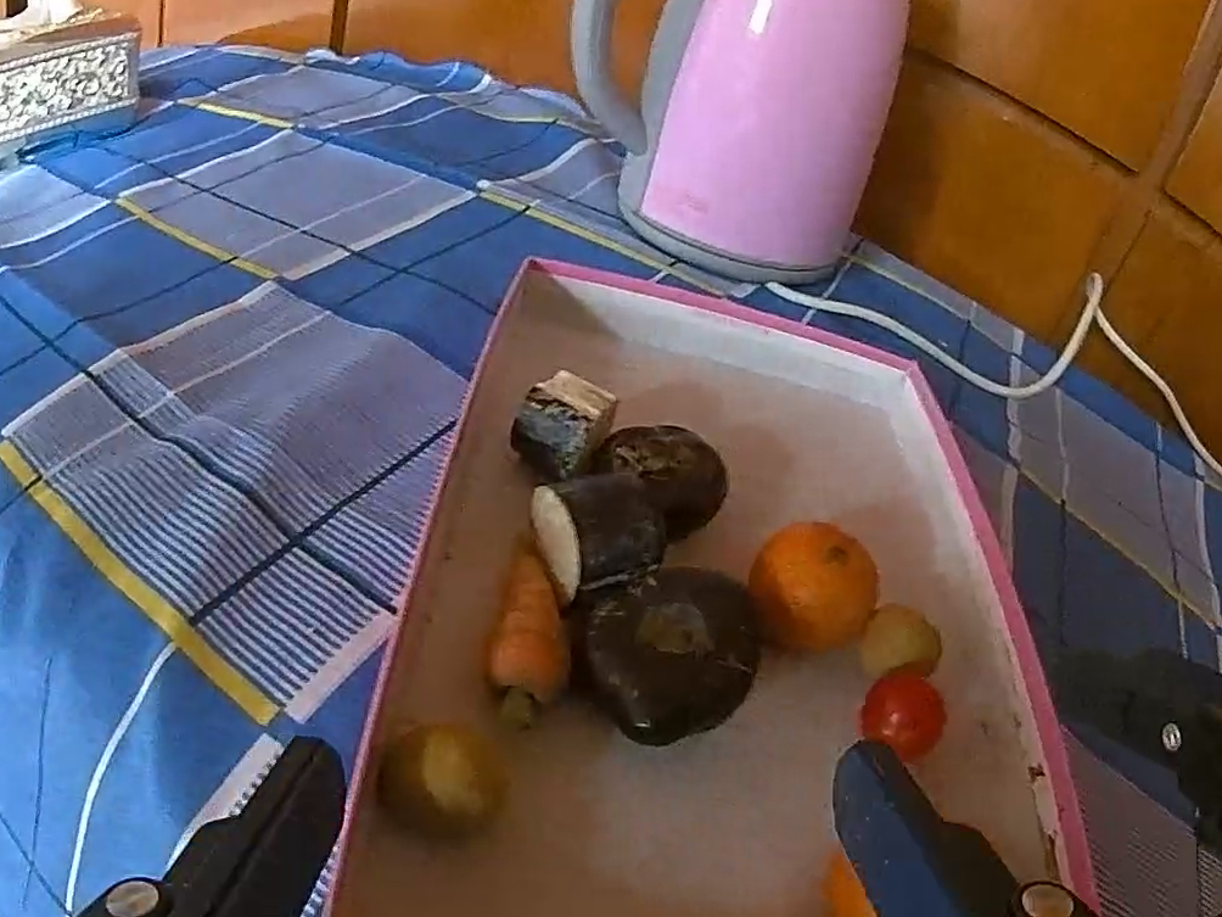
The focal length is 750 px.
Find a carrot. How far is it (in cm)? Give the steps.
Pixel: (528, 661)
Opposite edges: (494, 627), (567, 647)
Size in pixels = sqrt((567 - 494)^2 + (647 - 627)^2) = 76 px
Real size ≈ 1.9 cm
Depth = focal length * real size / size in pixels = 750 * 1.9 / 76 = 18.8 cm
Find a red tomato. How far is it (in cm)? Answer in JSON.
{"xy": [900, 716], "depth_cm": 19.0}
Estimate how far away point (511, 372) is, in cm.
28.0
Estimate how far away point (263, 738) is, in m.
0.171
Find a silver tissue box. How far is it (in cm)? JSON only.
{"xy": [28, 62], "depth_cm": 33.6}
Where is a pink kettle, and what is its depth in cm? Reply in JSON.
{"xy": [751, 134], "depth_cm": 34.5}
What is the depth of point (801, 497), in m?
0.275
